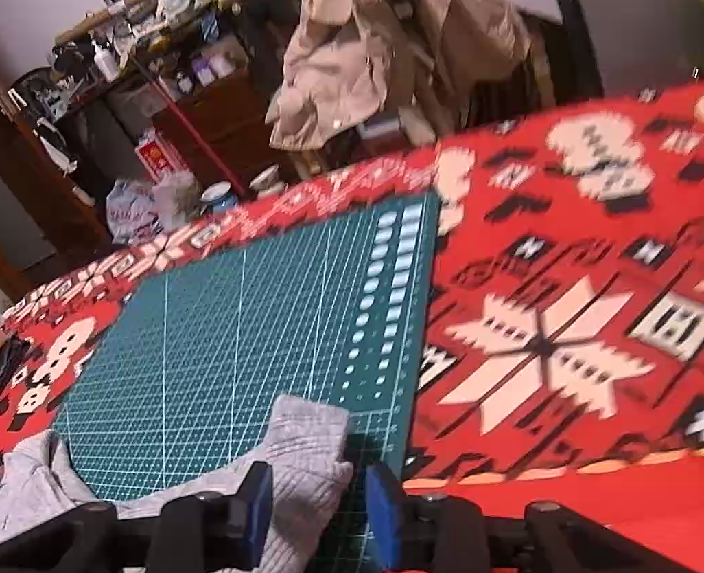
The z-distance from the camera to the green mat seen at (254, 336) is 314 millimetres.
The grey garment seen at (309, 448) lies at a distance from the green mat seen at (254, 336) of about 140 millimetres.
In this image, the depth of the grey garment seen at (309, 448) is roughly 186 millimetres.
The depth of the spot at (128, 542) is 80 millimetres.
